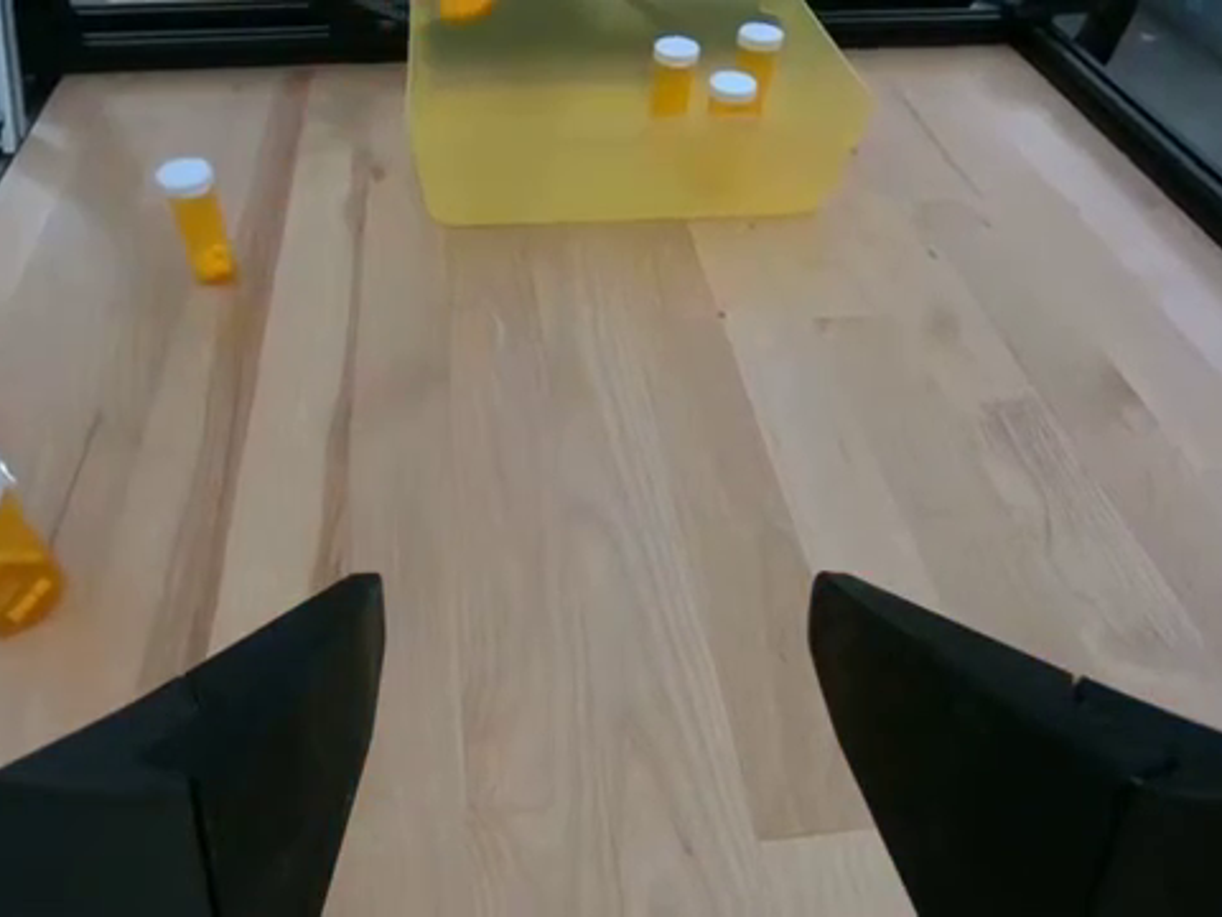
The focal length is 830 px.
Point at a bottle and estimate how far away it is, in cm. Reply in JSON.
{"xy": [187, 182], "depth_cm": 40.0}
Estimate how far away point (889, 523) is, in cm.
34.3
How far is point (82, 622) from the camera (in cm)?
31.2
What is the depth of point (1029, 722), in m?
0.066
